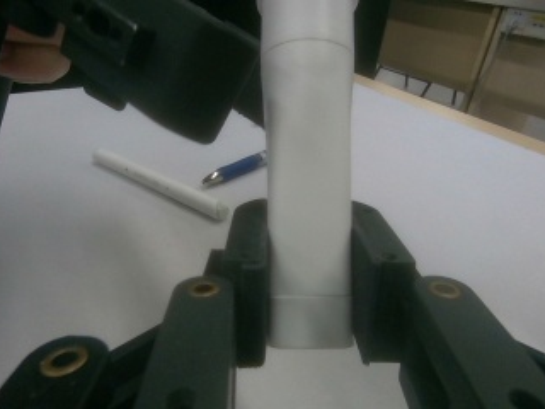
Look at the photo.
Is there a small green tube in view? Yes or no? no
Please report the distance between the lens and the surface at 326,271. approximately 7.5 centimeters
